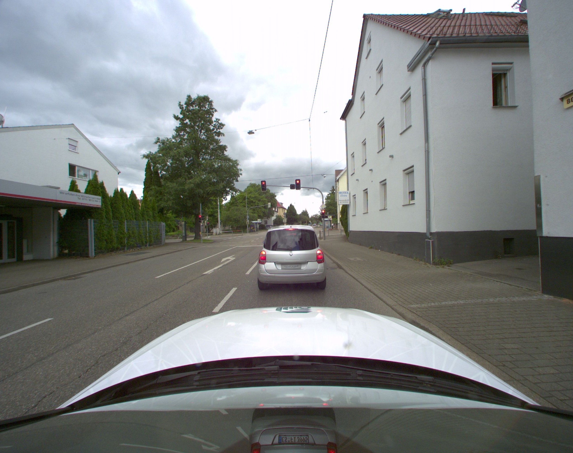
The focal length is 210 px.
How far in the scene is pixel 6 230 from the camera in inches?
425

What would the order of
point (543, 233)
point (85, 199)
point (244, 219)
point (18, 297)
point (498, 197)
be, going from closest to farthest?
point (543, 233) < point (18, 297) < point (498, 197) < point (85, 199) < point (244, 219)

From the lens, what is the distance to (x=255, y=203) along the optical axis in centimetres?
6286

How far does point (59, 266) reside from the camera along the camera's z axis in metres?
9.35

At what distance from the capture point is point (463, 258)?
274 inches

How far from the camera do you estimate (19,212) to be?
12018 millimetres

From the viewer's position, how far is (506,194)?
6.95 metres

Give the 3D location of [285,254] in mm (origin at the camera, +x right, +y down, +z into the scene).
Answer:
(-115, 658, 4818)

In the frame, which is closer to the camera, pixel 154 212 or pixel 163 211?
pixel 154 212

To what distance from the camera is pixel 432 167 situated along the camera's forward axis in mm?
7018

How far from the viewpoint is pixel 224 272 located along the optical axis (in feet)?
23.6

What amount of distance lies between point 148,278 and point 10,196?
670cm

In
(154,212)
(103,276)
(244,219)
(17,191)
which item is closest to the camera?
(103,276)

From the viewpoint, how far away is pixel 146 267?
30.8 ft

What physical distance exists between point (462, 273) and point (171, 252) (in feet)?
51.7

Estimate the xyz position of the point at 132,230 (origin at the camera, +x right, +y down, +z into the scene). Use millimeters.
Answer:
(-11283, 364, 15332)

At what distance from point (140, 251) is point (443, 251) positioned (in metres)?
17.8

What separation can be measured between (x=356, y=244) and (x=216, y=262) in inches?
363

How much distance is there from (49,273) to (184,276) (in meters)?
5.88

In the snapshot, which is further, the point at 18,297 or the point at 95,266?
the point at 95,266

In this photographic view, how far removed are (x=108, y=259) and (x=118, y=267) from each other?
8.63ft

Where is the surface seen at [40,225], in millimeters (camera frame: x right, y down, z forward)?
(-13852, 33, 11891)

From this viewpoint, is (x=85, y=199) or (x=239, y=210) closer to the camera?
(x=85, y=199)
